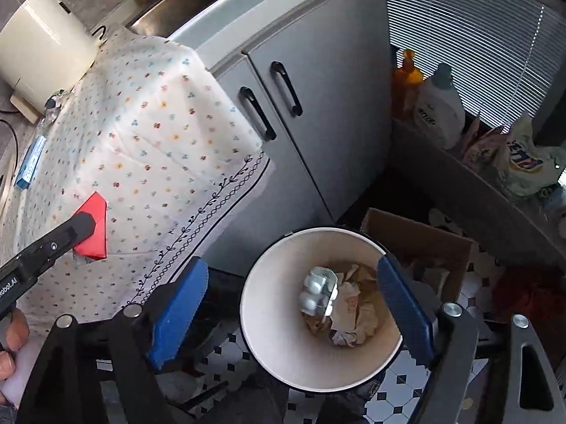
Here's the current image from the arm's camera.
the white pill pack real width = 7.1 centimetres
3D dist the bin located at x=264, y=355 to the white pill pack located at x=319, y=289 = 19.4 centimetres
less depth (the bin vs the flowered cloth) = the flowered cloth
